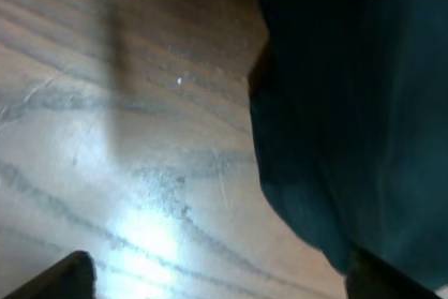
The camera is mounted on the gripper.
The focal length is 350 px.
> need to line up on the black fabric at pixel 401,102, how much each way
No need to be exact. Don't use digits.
Right seventy-six millimetres; up twenty-seven millimetres.
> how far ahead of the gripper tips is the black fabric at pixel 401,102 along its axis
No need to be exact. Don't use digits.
Sixty millimetres.
